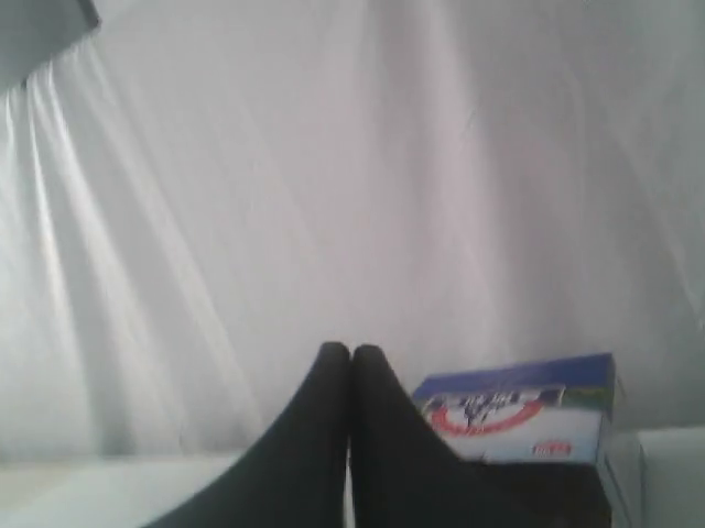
[request] Where in the image can you see the white curtain?
[reply] (220, 199)
[request] Depth reading at pixel (524, 349)?
[reply] approx. 25.9 in
